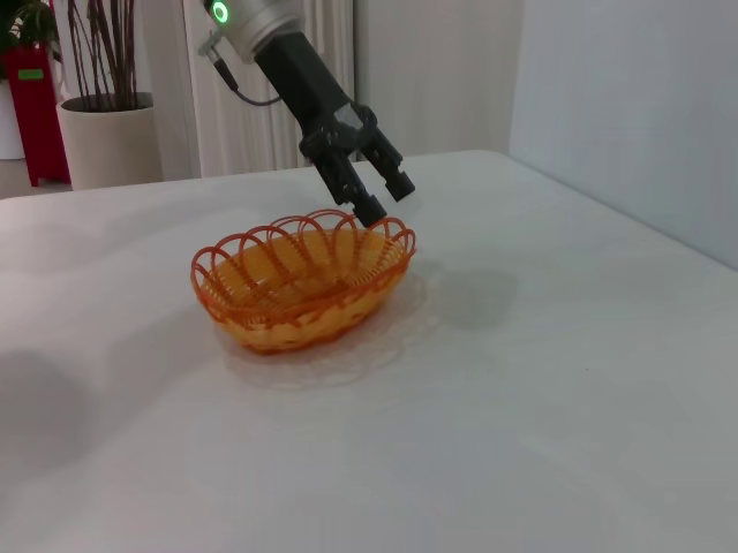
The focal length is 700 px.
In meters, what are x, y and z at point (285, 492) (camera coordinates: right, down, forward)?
(-0.044, 0.103, 0.336)

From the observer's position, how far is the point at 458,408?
39.4cm

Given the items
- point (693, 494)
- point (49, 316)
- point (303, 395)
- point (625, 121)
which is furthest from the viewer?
point (625, 121)

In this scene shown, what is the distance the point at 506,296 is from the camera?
51.7 centimetres

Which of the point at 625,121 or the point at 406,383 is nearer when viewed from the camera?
the point at 406,383

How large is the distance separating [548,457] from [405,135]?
118.8 cm

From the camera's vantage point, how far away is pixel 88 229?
646mm

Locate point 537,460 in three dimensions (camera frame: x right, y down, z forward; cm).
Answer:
(8.2, 9.2, 35.5)

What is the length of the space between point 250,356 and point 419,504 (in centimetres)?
16.4

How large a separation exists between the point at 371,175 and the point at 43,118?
2003 mm

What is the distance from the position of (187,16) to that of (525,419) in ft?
4.04

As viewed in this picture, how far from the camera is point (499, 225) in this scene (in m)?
0.65

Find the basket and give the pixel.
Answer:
(302, 283)

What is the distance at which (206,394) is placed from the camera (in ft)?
1.34

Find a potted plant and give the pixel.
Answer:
(111, 134)

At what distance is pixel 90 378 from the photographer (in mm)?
425

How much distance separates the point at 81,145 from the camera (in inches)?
70.95

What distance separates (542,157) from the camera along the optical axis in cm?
80.2

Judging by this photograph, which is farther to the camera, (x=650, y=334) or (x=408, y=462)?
(x=650, y=334)
